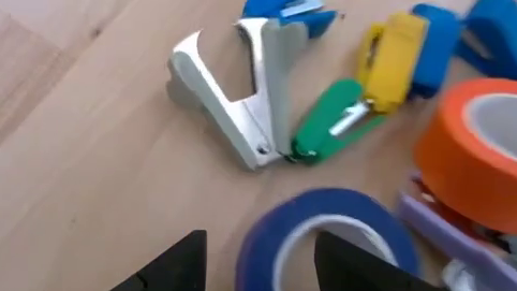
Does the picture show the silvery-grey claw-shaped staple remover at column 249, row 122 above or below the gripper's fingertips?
above

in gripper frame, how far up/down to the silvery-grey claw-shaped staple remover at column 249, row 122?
1.3 inches up

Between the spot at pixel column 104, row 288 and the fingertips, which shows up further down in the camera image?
the spot at pixel column 104, row 288

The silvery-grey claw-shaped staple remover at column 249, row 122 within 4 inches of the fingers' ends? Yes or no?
yes

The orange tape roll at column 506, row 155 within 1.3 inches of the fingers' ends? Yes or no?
no

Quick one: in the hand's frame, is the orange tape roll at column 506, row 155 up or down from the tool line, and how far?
1.0 inches up

